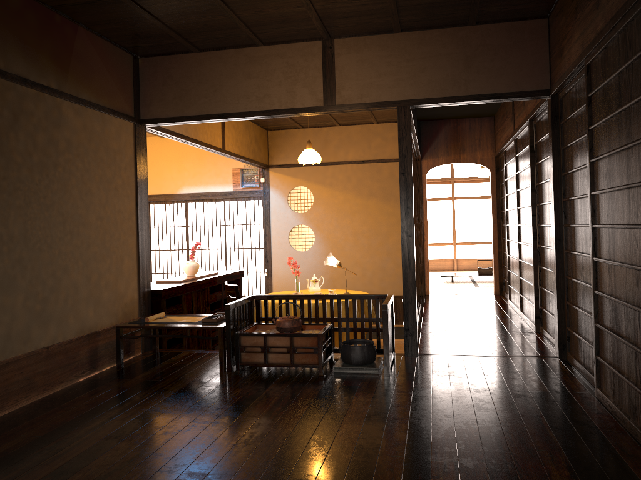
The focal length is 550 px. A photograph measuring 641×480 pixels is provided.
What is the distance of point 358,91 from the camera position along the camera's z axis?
451cm

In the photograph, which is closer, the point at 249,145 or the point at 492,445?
the point at 492,445

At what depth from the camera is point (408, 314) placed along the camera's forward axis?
14.5 ft

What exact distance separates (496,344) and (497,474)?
8.51 ft

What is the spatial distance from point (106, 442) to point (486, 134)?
6749mm

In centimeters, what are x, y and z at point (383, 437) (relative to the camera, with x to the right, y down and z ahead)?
(31, 106, 274)

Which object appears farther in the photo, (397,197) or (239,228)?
(239,228)

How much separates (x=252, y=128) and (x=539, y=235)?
4377 millimetres

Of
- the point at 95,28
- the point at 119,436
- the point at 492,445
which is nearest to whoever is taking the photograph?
the point at 492,445

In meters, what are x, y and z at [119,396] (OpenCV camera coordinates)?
(-1.29, 1.11, 3.56)

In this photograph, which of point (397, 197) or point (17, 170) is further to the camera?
point (397, 197)

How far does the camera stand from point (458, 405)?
320cm

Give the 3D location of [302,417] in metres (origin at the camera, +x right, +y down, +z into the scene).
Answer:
(-0.10, 1.07, 3.06)

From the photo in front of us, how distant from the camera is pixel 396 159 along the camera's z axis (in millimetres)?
8305

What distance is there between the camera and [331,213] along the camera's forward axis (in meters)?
8.50

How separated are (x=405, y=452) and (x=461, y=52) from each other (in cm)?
308

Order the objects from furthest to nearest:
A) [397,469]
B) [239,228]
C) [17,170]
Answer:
[239,228] > [17,170] > [397,469]

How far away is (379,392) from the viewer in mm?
3478

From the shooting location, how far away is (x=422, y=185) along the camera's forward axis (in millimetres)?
8234

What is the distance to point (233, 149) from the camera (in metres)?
7.21

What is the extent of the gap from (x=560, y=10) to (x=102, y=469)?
3.93 metres

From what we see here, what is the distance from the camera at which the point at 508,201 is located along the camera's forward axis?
6943mm

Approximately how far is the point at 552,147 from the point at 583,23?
1.11m
